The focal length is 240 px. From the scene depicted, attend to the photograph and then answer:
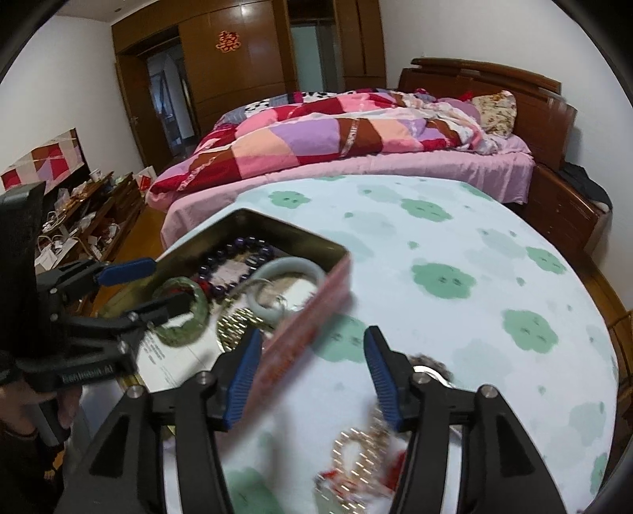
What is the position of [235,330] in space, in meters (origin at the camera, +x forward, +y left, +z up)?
(0.178, 0.057, -0.047)

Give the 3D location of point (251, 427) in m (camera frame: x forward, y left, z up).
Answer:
(0.138, 0.039, -0.108)

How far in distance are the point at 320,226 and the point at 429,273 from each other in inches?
5.37

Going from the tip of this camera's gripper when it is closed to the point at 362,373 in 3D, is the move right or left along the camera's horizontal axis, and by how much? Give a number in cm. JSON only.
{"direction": "right", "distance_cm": 3.8}

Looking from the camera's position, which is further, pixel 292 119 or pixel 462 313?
pixel 292 119

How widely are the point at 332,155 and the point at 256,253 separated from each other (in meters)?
0.688

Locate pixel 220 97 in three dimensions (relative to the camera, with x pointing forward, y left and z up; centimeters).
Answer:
(234.3, 112.1, 218.0)

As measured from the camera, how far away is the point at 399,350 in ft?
0.553

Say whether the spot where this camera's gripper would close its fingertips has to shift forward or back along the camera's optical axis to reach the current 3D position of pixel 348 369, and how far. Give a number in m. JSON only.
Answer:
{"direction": "forward", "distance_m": 0.035}

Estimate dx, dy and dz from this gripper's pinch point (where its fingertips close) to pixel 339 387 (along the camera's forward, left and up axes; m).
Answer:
(0.026, -0.020, -0.046)

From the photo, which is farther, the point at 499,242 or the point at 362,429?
the point at 499,242

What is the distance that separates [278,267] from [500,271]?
0.235 metres

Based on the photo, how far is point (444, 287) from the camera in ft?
0.661

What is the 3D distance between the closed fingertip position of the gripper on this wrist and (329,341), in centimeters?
6.0

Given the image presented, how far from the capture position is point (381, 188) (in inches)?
13.01

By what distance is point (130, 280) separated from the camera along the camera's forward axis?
17.2 cm

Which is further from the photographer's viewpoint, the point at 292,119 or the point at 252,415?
the point at 292,119

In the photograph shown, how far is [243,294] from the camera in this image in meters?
0.222

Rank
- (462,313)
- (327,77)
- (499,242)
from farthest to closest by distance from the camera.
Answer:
(327,77) > (499,242) > (462,313)

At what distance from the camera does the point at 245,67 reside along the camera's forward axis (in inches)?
84.16

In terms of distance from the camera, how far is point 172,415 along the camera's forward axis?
6.2 centimetres

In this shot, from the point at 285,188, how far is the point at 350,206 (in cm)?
11.4

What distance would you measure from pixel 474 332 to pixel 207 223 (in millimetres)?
347

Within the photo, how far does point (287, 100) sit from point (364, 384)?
206.6 cm

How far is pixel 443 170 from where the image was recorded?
0.833 m

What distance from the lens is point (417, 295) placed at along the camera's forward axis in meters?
0.201

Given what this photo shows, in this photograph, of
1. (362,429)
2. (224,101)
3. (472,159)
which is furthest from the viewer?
(224,101)
